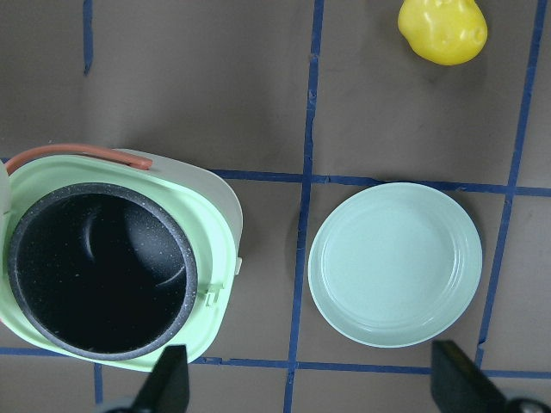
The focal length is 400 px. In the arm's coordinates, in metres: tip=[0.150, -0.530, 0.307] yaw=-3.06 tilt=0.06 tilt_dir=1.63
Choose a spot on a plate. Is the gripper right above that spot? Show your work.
Plate: at (394, 262)
Where the gripper would land: (288, 216)
Gap right in the image ≈ 0.124 m
Gap up in the image ≈ -0.057 m
Image right, in the arm's axes = (cos(yaw), sin(yaw)) = (cos(-3.06), sin(-3.06)) = (-0.997, -0.082)
Image up, in the arm's axes = (-sin(yaw), cos(yaw)) = (0.082, -0.997)
Move = gap right · image right + gap up · image up = 0.124 · (-0.997, -0.082) + (-0.057) · (0.082, -0.997) = (-0.128, 0.047) m
Goal = tip + move = (0.150, -0.530) + (-0.128, 0.047) = (0.022, -0.483) m
Length of the move = √((-0.128)² + 0.047²) = 0.136 m
Lined up (within 0.02 m)? 0.136 ≥ 0.02, so no
